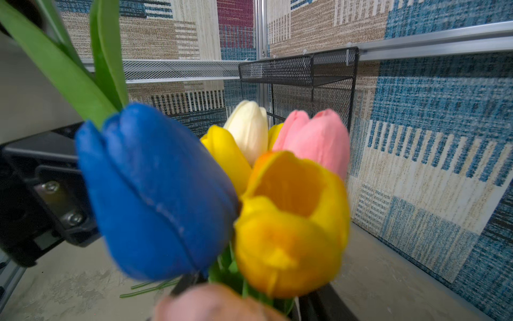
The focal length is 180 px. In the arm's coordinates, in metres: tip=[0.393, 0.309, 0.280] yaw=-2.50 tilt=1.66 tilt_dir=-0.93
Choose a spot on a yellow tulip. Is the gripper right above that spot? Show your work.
Yellow tulip: pixel (300, 251)
Going straight down, the gripper lands: below the image
Offset right in the image ≈ 0.016 m
Offset up in the image ≈ -0.028 m, after correcting for the viewing angle (in raw pixels, the point is above the landing spot)
Image right, in the arm's axes = (cos(yaw), sin(yaw)) = (cos(-2.50), sin(-2.50)) = (-0.801, -0.598)
Image up, in the arm's axes = (-sin(yaw), cos(yaw)) = (0.598, -0.801)
Move = offset right * image right + offset up * image up = 0.016 * (-0.801, -0.598) + (-0.028) * (0.598, -0.801) = (-0.030, 0.013) m
New position = tip + move = (0.393, 0.309) + (-0.030, 0.013) = (0.363, 0.322) m
Distance to move = sqrt((-0.030)^2 + 0.013^2) = 0.033 m
Lined up (within 0.02 m)? 0.033 >= 0.02, so no
